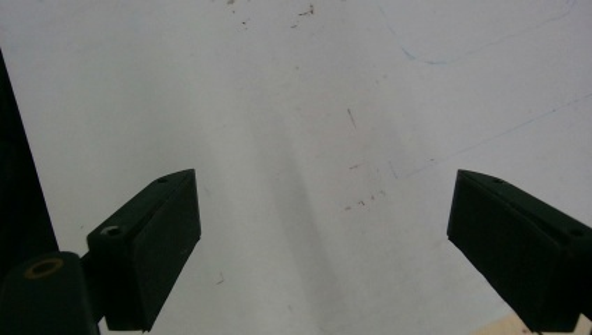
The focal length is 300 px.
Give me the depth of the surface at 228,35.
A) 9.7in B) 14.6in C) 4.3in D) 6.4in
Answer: A
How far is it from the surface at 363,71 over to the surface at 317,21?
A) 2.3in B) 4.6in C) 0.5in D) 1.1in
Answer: A
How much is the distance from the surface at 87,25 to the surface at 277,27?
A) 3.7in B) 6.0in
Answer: B
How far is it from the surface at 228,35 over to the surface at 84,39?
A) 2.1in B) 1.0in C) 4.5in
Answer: C
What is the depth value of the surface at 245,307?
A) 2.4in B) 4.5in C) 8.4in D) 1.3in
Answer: C
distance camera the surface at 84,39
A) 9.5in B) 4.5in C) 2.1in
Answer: A
